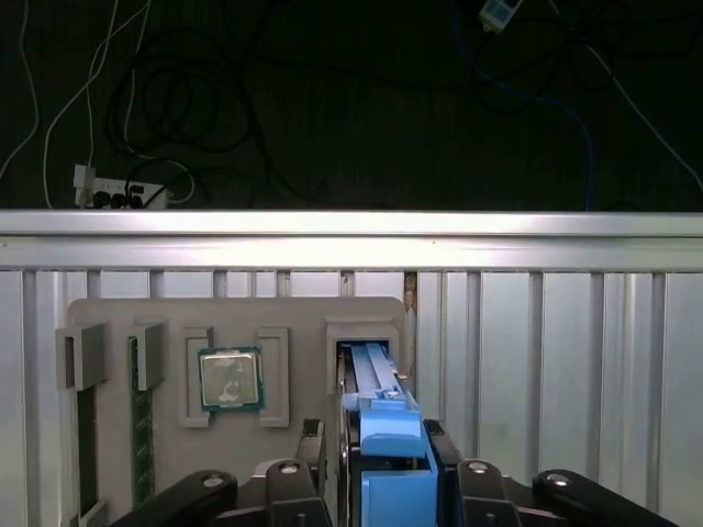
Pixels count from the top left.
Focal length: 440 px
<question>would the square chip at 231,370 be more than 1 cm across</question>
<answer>yes</answer>
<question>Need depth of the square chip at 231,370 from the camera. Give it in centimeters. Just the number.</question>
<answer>25.3</answer>
